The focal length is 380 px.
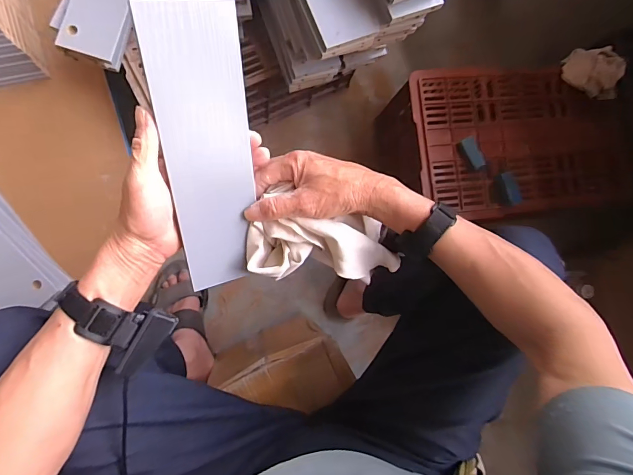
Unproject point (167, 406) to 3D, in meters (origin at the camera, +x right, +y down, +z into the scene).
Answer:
(-0.178, 0.202, 0.455)

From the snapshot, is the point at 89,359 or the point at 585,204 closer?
the point at 89,359

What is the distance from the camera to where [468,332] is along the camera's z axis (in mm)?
506

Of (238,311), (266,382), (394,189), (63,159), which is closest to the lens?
(394,189)

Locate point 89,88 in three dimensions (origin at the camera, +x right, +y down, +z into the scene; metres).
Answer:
(-0.429, -0.281, 0.719)

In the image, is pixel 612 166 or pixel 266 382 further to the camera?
pixel 612 166

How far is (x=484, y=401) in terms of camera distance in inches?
18.68

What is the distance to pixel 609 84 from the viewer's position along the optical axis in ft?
2.288

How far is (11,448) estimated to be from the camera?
0.984ft

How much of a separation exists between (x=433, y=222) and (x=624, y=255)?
2.139ft

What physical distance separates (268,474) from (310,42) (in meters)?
0.550

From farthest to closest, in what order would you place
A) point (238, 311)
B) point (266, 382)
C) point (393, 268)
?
point (238, 311) > point (266, 382) > point (393, 268)

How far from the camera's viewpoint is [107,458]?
0.395 m

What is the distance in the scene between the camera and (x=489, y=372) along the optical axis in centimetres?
47.9

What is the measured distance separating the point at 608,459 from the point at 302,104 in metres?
0.850

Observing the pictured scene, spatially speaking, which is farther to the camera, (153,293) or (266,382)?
(153,293)

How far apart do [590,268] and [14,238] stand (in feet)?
3.792

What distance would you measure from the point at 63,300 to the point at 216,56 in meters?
0.253

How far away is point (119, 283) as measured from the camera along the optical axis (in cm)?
35.5

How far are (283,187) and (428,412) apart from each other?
347 millimetres

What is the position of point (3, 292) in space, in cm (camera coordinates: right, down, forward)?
(-48.9, 8.6, 59.4)

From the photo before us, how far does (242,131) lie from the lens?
0.366m

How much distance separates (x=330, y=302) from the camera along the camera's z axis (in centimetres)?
85.7
